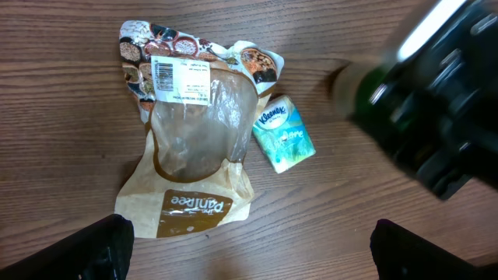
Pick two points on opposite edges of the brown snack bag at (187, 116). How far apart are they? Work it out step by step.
True size ≈ 20.7 cm
Endpoints: (164, 236), (203, 39)
Apparent size = sqrt((203 - 164)^2 + (236 - 39)^2) = 201 px
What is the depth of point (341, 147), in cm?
33.1
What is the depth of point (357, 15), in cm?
29.2
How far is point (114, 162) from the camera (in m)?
0.27
